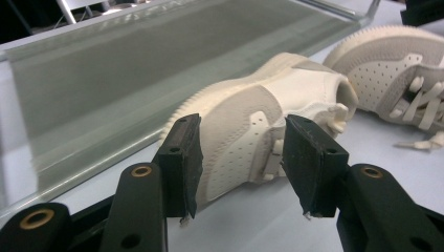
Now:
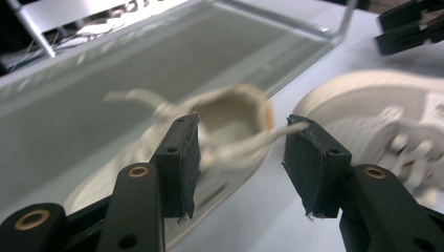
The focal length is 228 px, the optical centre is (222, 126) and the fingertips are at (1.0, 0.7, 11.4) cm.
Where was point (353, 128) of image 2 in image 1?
[379, 70]
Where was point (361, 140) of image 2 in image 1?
[385, 81]
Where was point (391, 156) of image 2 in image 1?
[408, 98]
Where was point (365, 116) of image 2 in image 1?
[391, 59]
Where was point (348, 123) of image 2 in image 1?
[374, 65]
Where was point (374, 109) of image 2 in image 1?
[398, 54]
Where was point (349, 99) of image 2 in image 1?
[376, 46]
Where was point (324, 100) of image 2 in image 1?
[353, 47]
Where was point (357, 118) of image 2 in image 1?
[383, 61]
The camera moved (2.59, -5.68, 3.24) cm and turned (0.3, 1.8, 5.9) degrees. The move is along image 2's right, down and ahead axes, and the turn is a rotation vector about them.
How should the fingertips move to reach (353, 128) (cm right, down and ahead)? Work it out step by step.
Match in image 1: (379, 70)
Lens distortion: small
Corrected for the turn = (379, 70) rotated by (-0.3, -1.8, -5.9) degrees = (362, 57)
Disparity in y = 57 − 128 = -71 px
Pixels from centre = 57 − 126 = -69 px
Depth = (focal length × move down − pixels from centre × move ahead) / disparity = (228 × (-5.68) − (-69) × 3.24) / (-71) = (-1295.04 − (-223.56)) / (-71) = -1071.48 / (-71) = 15.1 cm
Right of the camera = (x − centre x) × depth / focal length = (353 − 222) × 15.1 / 228 = 8.7 cm
Down from the camera = (y − centre y) × depth / focal length = (128 − 126) × 15.1 / 228 = 0.1 cm
From the fingertips = (right, down, depth) − fingertips = (8.7, 0.1, 15.1) − (1.0, 0.7, 11.4) = (7.7, -0.6, 3.7) cm
Would the fingertips close on that exact spot? no
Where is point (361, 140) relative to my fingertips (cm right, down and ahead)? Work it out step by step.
Match in image 1: (385, 81)
Lens distortion: small
Corrected for the turn = (385, 81) rotated by (-0.3, -1.8, -5.9) degrees = (369, 67)
Disparity in y = 67 − 140 = -73 px
Pixels from centre = 67 − 126 = -59 px
Depth = (focal length × move down − pixels from centre × move ahead) / disparity = (228 × (-5.68) − (-59) × 3.24) / (-73) = (-1295.04 − (-191.16)) / (-73) = -1103.88 / (-73) = 15.1 cm
Right of the camera = (x − centre x) × depth / focal length = (361 − 222) × 15.1 / 228 = 9.2 cm
Down from the camera = (y − centre y) × depth / focal length = (140 − 126) × 15.1 / 228 = 0.9 cm
From the fingertips = (right, down, depth) − fingertips = (9.2, 0.9, 15.1) − (1.0, 0.7, 11.4) = (8.2, 0.2, 3.7) cm
Would the fingertips close on that exact spot? no
